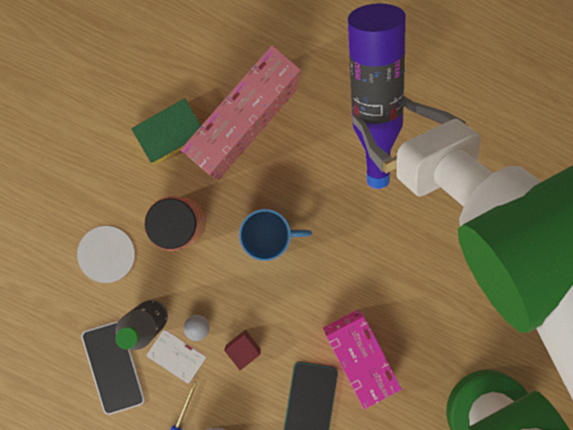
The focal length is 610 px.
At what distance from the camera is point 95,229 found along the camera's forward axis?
103.4 centimetres

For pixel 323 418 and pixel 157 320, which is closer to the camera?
pixel 157 320

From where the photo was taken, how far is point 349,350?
0.980m

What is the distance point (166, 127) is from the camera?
3.293 feet

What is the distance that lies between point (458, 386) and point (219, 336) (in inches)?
16.27

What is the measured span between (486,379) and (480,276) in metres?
0.519

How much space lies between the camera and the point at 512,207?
52.3 cm

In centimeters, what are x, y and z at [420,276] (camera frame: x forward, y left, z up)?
(105.3, -23.0, -10.5)

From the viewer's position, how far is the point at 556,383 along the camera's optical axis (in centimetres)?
106.1

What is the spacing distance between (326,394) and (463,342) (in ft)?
0.823

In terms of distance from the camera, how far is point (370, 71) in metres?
0.647

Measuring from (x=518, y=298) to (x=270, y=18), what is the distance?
71.2 centimetres

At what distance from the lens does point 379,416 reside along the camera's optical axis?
3.455 ft

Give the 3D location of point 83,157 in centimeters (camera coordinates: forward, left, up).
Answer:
(103.7, 34.4, 9.8)

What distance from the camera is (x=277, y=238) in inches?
41.04

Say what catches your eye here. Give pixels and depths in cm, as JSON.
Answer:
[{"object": "block", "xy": [242, 350], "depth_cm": 100.3}, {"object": "coaster", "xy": [106, 254], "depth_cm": 103.5}, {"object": "card", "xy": [176, 356], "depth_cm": 104.3}, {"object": "mug", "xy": [267, 235], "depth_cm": 104.2}]
